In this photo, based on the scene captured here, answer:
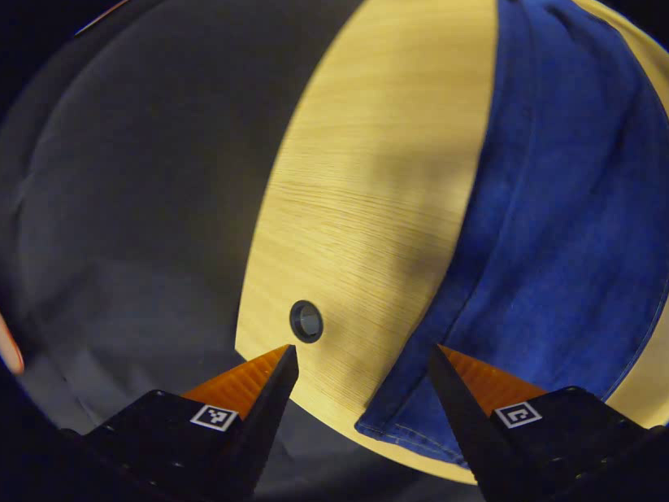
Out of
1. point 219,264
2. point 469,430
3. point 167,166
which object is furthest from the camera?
point 219,264

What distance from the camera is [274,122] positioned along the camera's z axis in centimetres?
35.8

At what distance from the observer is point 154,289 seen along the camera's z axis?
0.288 metres

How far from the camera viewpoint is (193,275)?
0.339 metres

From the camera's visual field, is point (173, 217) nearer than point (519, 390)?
No

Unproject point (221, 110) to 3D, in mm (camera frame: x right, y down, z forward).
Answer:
(-157, -210, 277)

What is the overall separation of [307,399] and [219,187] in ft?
1.206

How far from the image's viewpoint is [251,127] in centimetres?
33.1

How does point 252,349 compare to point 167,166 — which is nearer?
point 167,166

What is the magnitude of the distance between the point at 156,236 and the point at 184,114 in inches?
6.87

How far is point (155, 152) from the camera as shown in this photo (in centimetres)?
23.2

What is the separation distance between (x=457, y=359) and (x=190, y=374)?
41.9 centimetres

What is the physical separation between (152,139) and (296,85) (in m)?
0.259

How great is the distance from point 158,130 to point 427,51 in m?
0.357

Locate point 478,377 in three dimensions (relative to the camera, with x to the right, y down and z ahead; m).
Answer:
(0.070, 0.074, 0.101)

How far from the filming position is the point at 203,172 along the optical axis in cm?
30.2

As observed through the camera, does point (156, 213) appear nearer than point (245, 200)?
Yes

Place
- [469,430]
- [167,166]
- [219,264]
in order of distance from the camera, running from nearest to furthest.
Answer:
[469,430], [167,166], [219,264]

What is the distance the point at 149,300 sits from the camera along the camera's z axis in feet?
0.927

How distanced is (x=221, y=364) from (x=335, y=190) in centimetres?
38.7

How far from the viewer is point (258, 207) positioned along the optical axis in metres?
0.403

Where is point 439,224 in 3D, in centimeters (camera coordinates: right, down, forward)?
(9.8, -2.8, 22.9)

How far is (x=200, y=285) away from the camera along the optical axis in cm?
35.2
